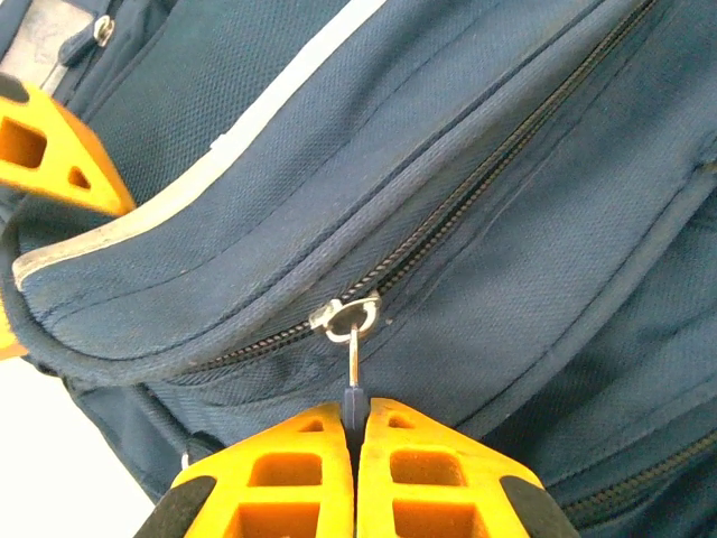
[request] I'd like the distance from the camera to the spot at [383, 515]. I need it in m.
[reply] Roughly 0.055 m from the viewpoint.
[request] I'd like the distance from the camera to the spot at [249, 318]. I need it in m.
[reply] Roughly 0.079 m from the viewpoint.
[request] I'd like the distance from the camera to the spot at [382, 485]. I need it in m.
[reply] Roughly 0.061 m from the viewpoint.
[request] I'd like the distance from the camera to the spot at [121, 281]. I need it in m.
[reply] Roughly 0.095 m from the viewpoint.
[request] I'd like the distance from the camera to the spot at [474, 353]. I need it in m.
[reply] Roughly 0.096 m from the viewpoint.
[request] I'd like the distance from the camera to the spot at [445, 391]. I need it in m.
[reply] Roughly 0.098 m from the viewpoint.
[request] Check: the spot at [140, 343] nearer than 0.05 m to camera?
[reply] no
